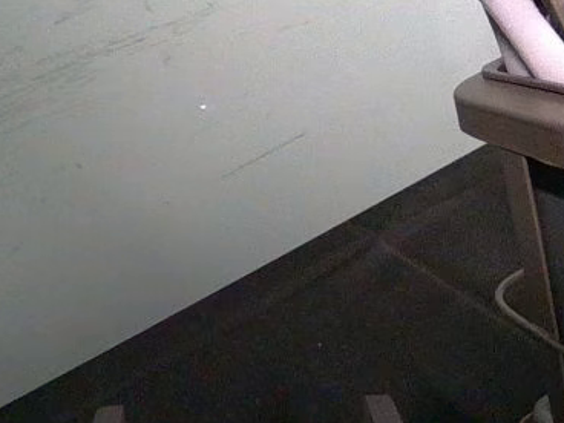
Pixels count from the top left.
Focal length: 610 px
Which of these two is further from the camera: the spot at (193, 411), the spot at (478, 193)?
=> The spot at (478, 193).
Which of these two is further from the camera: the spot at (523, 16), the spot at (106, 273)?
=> The spot at (106, 273).
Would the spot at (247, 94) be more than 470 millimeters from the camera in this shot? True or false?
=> True.
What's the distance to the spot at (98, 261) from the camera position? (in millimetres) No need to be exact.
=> Approx. 712 millimeters.
